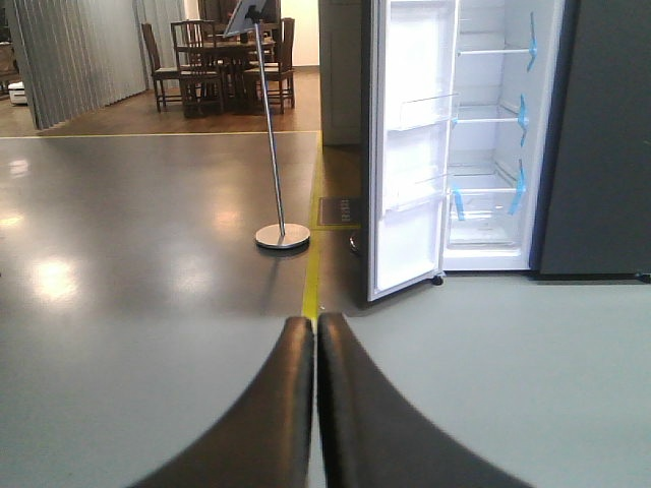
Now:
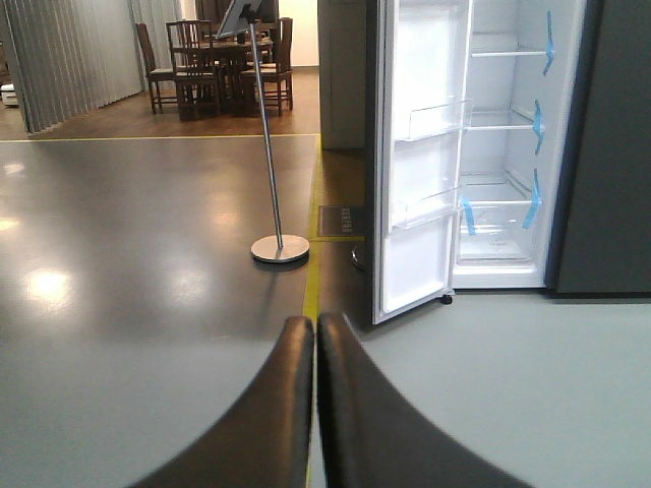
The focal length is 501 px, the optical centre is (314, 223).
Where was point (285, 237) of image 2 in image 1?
[287, 225]
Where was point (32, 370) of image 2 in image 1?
[53, 343]
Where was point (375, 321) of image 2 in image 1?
[370, 298]
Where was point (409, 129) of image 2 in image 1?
[400, 120]
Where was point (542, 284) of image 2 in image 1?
[527, 266]
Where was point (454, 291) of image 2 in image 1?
[444, 273]
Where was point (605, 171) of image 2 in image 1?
[583, 160]
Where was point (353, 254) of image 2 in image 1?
[351, 241]
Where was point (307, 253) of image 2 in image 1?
[308, 240]
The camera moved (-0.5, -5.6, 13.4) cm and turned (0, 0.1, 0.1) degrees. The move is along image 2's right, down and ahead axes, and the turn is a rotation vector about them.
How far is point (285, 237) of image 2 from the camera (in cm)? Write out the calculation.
Same point in image 1: (287, 225)
Lens distortion: small
With the camera's turn undone = (287, 225) rotated by (0, -0.1, -0.1) degrees = (286, 225)
Disparity in y = 225 - 237 = -12 px
Pixels from centre = 225 - 223 = 2 px
Depth = (focal length * move down - pixels from centre * move ahead) / disparity = (501 * (-5.6) - 2 * 13.4) / (-12) = (-2805.6 - 26.8) / (-12) = -2832.4 / (-12) = 236.0 cm
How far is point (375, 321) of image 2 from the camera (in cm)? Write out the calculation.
Same point in image 1: (370, 298)
Lens distortion: small
With the camera's turn undone = (370, 298) rotated by (0, -0.1, -0.1) degrees = (369, 298)
Disparity in y = 298 - 321 = -23 px
Pixels from centre = 298 - 223 = 75 px
Depth = (focal length * move down - pixels from centre * move ahead) / disparity = (501 * (-5.6) - 75 * 13.4) / (-23) = (-2805.6 - 1005) / (-23) = -3810.6 / (-23) = 165.7 cm
